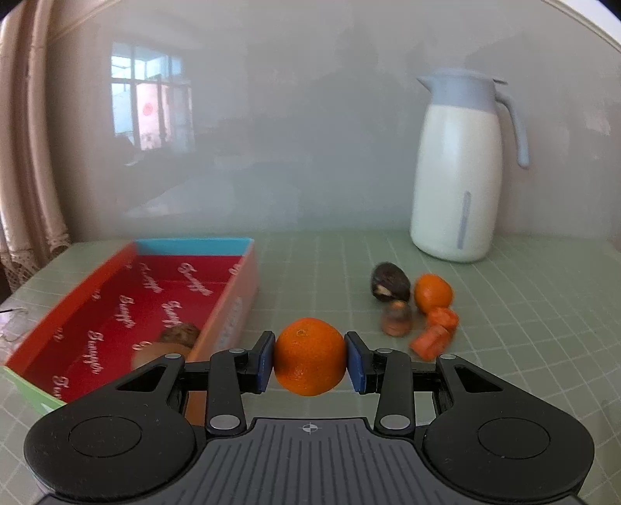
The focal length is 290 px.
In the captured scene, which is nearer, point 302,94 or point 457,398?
point 457,398

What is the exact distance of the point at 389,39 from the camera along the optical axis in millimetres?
357

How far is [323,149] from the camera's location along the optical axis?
0.457 m

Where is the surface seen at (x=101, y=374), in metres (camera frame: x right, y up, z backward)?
(-0.194, -0.099, -0.207)

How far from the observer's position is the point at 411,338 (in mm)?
258

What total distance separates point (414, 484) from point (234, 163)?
51.4 cm

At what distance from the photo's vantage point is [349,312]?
30.0 centimetres

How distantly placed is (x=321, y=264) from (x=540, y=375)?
29.9cm

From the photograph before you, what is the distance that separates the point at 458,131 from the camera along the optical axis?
1.018 ft

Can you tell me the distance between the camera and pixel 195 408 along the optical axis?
0.511 feet

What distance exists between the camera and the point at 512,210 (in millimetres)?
464

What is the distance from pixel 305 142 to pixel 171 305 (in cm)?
33.1

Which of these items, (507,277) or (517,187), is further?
(517,187)

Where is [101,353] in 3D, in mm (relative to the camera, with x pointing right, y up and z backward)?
(-211, -86, -229)

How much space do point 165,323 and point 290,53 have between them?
0.444 metres

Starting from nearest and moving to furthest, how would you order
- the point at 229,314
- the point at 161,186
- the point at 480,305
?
the point at 229,314 < the point at 480,305 < the point at 161,186

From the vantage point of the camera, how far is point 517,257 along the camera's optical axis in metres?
0.387

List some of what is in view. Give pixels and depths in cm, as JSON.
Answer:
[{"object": "small brown fruit", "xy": [397, 319], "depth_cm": 25.5}, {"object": "orange mandarin", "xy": [309, 361], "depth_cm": 11.8}, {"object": "red box", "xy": [128, 311], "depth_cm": 29.5}, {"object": "dark fruit", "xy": [390, 287], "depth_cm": 29.4}, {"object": "grey lid", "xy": [460, 92], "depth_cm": 28.9}]
